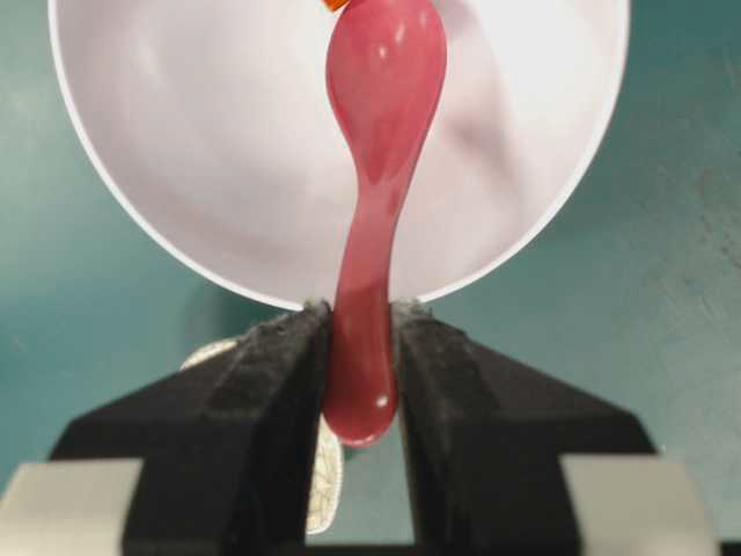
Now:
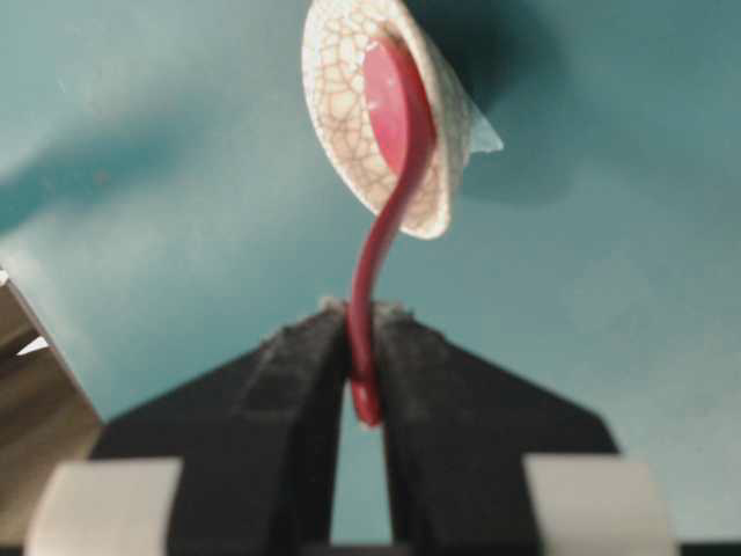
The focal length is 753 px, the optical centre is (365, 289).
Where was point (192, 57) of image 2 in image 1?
[69, 315]
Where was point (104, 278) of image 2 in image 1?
out of view
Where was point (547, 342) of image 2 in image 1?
out of view
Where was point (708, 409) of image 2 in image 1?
out of view
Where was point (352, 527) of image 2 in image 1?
out of view
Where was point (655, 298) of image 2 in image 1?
out of view
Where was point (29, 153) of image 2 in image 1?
out of view
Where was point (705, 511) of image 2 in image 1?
out of view
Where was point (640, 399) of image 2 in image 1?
out of view
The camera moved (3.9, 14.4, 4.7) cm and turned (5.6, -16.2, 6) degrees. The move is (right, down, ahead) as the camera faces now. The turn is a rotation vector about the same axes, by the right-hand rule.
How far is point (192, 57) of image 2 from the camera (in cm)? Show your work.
Same point in image 1: (69, 315)
Lens distortion: small
Without the rotation = (69, 315) rotated by (-5.6, 16.2, -6) degrees = (302, 404)
Disparity in y = 404 − 57 = 347 px
Pixels from centre = 404 − 289 = 115 px
Depth = (focal length × move down − pixels from centre × move ahead) ÷ disparity = (753 × 14.4 − 115 × 4.7) ÷ 347 = (10843.2 − 540.5) ÷ 347 = 10302.7 ÷ 347 = 29.7 cm
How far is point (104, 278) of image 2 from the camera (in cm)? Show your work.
Same point in image 1: out of view, so can't triangulate
Depth by eye ≈ 35.3 cm
